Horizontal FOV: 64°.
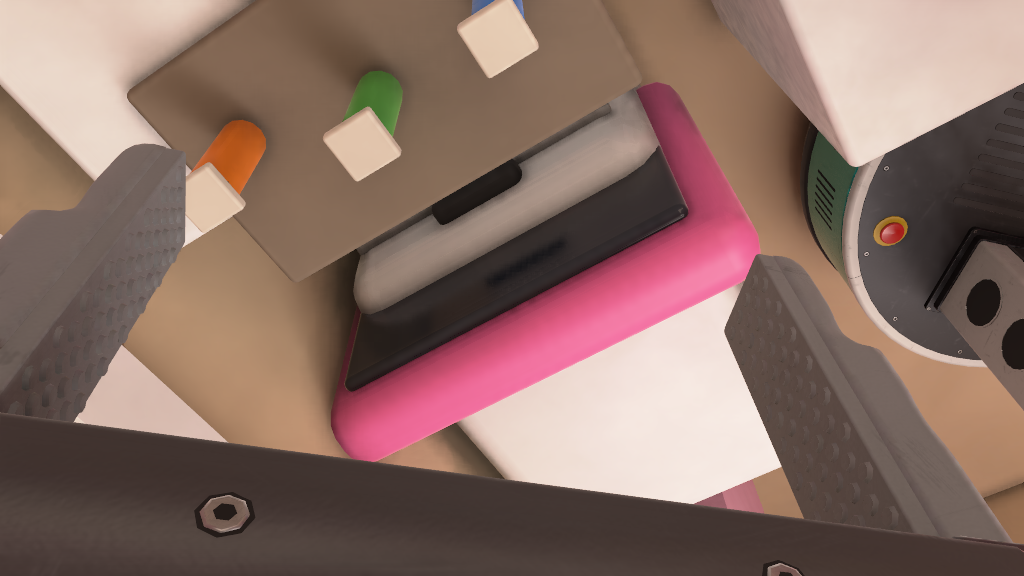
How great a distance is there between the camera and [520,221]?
0.807 m

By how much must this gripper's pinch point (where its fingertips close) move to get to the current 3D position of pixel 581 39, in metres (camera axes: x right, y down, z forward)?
(0.049, -0.141, 0.334)

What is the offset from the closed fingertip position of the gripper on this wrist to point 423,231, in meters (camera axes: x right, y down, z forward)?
(-0.084, -0.050, 0.687)

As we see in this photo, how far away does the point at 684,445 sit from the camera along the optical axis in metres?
0.966

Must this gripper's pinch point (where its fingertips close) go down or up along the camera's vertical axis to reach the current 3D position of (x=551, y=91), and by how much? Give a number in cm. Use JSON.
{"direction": "up", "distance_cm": 11.4}

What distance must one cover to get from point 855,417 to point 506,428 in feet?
2.741

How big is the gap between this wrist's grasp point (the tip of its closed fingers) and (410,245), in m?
0.692

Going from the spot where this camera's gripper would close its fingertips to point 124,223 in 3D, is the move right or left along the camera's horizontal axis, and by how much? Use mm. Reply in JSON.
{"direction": "left", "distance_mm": 52}

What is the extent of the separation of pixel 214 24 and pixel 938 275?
1.087m

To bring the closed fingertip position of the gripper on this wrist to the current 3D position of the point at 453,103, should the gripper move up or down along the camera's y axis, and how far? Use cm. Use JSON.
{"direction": "up", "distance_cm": 10.7}

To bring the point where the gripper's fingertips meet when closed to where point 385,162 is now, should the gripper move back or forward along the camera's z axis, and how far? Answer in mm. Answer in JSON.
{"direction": "forward", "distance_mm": 270}

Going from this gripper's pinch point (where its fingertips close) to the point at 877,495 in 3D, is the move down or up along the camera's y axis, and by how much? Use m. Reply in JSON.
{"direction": "down", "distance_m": 0.037}

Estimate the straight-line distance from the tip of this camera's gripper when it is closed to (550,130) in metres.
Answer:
0.377

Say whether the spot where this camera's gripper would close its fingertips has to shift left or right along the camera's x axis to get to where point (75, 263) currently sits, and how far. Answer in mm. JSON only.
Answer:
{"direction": "left", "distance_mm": 54}

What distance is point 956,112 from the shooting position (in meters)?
0.786

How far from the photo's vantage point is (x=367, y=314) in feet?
2.850

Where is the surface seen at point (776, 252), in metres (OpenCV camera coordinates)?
(0.481, -0.064, 1.503)

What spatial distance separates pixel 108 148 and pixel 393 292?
0.351 meters

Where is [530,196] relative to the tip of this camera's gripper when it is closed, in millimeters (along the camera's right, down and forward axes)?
(25, -81, 639)

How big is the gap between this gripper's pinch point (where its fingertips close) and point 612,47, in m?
0.370
